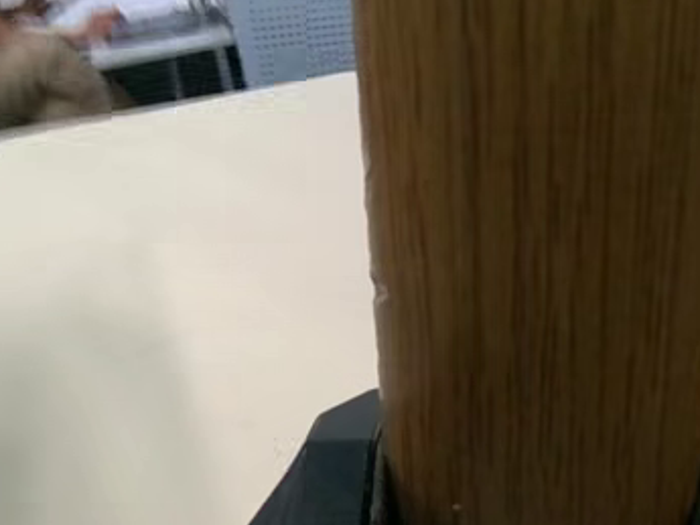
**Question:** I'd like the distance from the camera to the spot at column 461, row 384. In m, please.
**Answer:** 0.063 m

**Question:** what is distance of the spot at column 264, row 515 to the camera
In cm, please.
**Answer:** 6.8 cm

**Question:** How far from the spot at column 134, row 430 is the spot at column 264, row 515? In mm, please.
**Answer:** 188 mm

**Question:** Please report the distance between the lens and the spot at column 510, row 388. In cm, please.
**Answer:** 6.3 cm

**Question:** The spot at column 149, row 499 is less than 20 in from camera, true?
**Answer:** yep

